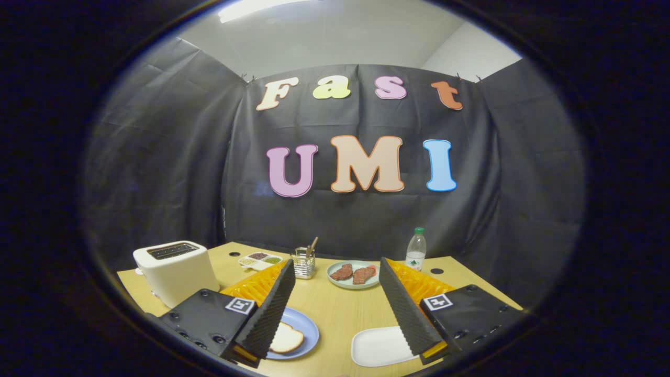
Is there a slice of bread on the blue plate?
Yes, a slice of bread is on the blue plate.
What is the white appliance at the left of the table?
A toaster
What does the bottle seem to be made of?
The bottle seems to be made of clear plastic.
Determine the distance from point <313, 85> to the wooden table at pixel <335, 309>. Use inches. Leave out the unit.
53.4
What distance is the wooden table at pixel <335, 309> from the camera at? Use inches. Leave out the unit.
14.5
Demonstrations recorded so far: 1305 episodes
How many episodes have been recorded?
1305 episodes
